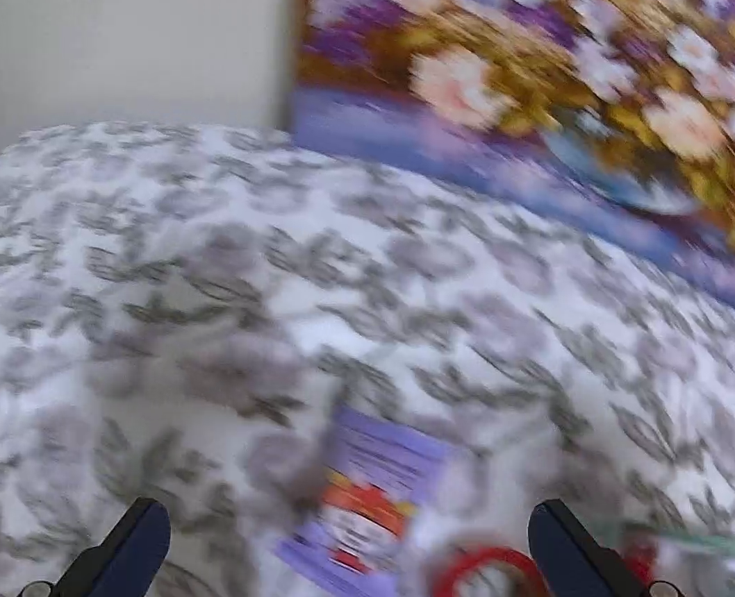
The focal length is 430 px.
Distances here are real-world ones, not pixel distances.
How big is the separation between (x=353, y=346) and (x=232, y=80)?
0.365m

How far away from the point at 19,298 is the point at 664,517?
20.38 inches

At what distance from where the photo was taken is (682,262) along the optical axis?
1.148 ft

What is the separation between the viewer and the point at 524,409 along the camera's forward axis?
247mm

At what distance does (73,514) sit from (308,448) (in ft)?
0.481

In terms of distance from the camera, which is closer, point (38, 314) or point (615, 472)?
point (615, 472)

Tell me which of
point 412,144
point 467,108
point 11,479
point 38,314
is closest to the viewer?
point 11,479

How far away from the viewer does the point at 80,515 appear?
176mm

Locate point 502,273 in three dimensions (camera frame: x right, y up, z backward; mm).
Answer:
(105, 22, -323)

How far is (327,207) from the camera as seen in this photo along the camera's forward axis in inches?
14.04

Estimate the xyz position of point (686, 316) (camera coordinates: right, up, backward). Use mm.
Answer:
(303, 0, -325)

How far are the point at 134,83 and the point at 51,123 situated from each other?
0.214 meters

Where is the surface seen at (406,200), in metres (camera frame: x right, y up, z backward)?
(0.034, 0.088, -0.372)

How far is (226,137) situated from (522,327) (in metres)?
0.362

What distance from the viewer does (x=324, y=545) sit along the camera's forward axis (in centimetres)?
16.0

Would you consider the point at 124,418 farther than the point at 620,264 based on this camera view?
No

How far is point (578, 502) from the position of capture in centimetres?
20.8

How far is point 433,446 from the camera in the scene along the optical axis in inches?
8.62

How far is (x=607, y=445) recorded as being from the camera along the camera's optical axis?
234 millimetres

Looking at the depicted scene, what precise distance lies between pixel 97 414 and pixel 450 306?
24.4 cm

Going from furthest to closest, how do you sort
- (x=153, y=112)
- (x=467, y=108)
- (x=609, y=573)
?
1. (x=153, y=112)
2. (x=467, y=108)
3. (x=609, y=573)

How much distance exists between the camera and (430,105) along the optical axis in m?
0.359

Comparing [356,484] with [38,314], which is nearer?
[356,484]
